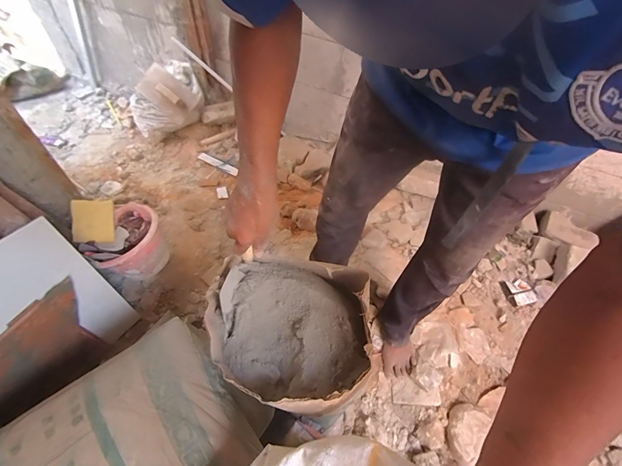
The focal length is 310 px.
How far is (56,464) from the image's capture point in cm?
47.3

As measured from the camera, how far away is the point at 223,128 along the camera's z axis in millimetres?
1506

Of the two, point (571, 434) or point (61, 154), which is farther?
point (61, 154)

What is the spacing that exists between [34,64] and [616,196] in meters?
2.66

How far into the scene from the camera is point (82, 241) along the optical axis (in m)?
0.90

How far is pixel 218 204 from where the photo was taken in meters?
1.30

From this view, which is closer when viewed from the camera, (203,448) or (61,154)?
(203,448)

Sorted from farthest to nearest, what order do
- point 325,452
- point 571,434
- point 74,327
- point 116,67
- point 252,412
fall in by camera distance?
point 116,67
point 74,327
point 252,412
point 325,452
point 571,434

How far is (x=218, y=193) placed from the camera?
4.372ft

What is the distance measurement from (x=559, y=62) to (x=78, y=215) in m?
1.09

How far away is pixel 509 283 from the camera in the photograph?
1.15 meters

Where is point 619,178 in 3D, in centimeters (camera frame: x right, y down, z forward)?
(113.5, -20.1, 114.8)

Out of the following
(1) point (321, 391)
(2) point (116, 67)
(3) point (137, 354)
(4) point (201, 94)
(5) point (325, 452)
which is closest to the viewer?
(5) point (325, 452)

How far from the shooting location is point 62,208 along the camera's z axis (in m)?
0.98

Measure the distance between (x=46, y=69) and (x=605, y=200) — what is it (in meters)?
2.62

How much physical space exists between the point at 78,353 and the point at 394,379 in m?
0.88

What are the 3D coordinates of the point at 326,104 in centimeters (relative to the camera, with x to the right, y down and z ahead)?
(7.0, -58.8, 142.4)

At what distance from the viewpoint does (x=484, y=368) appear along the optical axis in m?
0.99

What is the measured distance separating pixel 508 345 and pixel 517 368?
866 millimetres

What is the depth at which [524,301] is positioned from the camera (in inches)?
44.23

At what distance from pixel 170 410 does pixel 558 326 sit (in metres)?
0.57

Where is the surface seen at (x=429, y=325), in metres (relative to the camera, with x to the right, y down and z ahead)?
(0.396, 0.308, 1.038)
